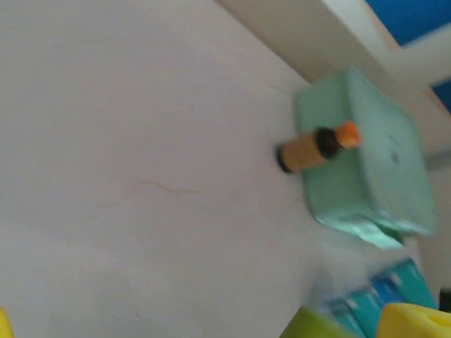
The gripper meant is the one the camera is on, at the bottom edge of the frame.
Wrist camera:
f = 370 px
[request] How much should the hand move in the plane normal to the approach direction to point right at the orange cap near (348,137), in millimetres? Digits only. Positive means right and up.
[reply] (+186, -60)
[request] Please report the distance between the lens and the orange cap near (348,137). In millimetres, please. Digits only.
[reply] 427
